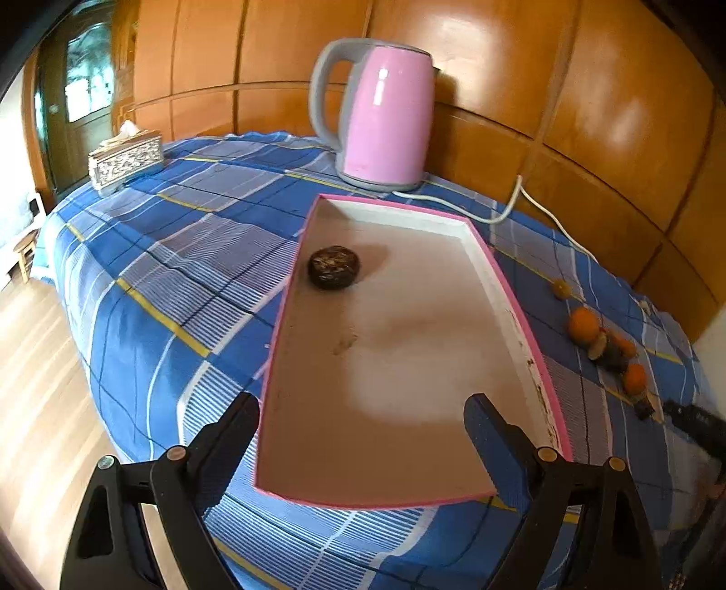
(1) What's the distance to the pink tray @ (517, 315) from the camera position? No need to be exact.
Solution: 21 centimetres
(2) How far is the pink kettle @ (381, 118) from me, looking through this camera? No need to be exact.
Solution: 31 centimetres
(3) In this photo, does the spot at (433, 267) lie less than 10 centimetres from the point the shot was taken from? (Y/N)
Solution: N
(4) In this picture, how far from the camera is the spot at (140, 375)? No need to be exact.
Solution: 17 centimetres
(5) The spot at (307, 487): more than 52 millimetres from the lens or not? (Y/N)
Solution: Y
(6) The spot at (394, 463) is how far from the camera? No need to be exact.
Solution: 14 centimetres
